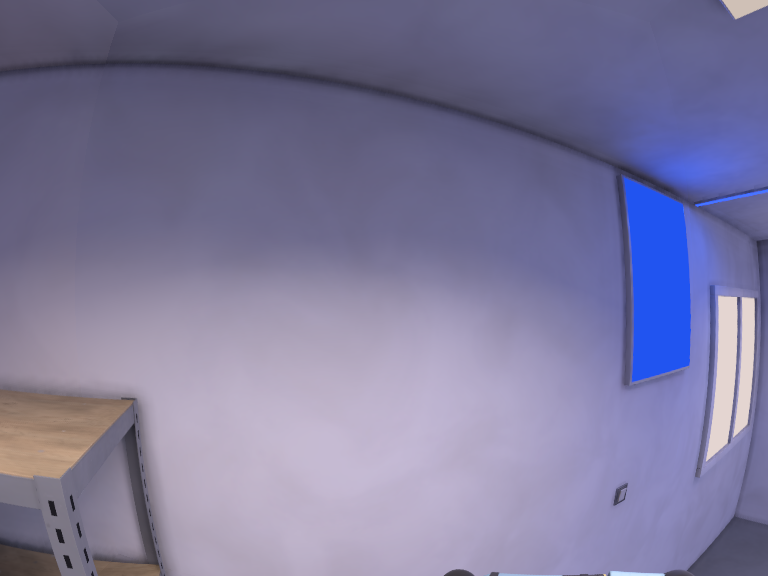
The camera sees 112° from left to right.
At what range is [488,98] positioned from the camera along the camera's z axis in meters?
1.005

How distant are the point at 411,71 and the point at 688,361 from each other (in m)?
1.847

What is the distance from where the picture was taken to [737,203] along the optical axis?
5.197ft

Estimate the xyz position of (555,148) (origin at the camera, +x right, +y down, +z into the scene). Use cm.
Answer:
(61.0, -49.7, 125.0)

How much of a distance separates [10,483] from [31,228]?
64.0 centimetres

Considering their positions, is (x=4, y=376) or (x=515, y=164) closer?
(x=4, y=376)

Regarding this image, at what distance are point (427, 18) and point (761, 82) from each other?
94.2 cm

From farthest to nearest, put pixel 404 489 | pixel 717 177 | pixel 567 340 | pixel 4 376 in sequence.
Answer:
pixel 717 177, pixel 567 340, pixel 404 489, pixel 4 376

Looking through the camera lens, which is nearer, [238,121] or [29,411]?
[29,411]

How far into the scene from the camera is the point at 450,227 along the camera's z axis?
104.9 centimetres

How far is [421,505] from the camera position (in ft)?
3.176

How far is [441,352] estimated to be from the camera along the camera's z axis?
1.015 meters

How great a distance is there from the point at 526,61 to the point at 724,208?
6.332ft

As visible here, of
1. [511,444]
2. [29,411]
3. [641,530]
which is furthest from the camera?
[641,530]

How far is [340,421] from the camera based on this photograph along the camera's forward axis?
89.9 centimetres

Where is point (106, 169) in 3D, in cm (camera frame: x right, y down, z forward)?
(-63.4, -27.1, 71.5)

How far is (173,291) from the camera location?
2.530 ft

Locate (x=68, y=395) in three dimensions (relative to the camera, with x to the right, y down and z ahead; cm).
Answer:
(-70.1, 23.9, 65.5)

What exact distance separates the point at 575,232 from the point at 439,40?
2.693 ft

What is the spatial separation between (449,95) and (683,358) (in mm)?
1642

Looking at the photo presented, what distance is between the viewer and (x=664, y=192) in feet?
5.182

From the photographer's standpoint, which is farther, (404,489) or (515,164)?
(515,164)

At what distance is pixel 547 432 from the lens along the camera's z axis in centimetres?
115.8
